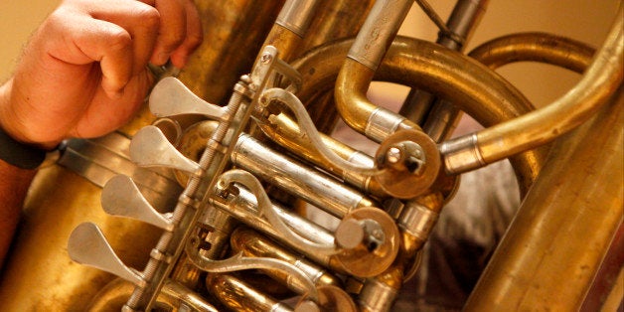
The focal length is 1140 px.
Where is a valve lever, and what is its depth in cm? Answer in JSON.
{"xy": [98, 253], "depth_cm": 88.1}
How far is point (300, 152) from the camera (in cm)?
90.3
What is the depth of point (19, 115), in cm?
98.3
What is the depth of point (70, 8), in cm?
96.1
